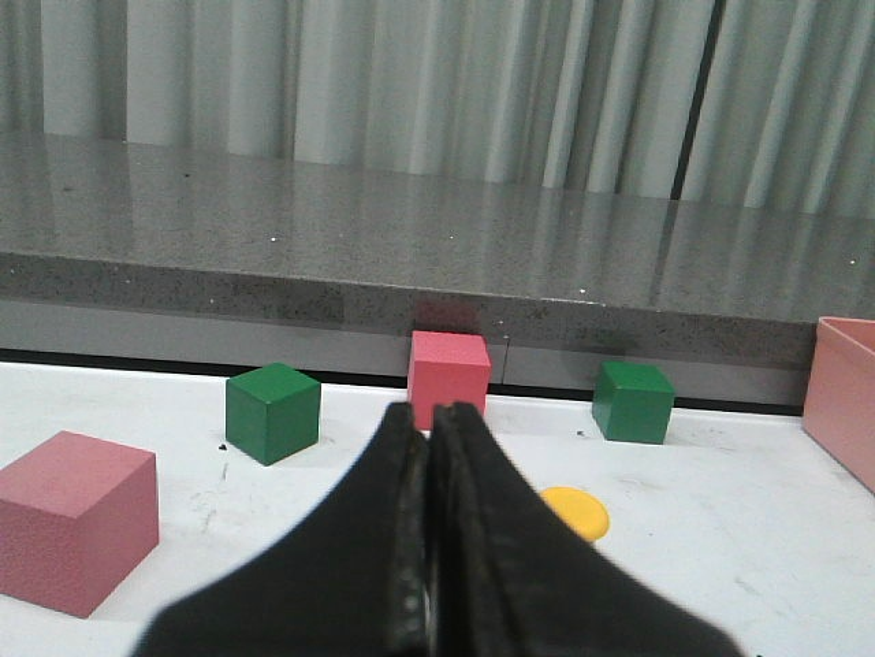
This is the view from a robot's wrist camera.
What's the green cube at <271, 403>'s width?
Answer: about 2.5 inches
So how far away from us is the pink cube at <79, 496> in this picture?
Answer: about 12.5 inches
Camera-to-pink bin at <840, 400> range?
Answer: about 21.4 inches
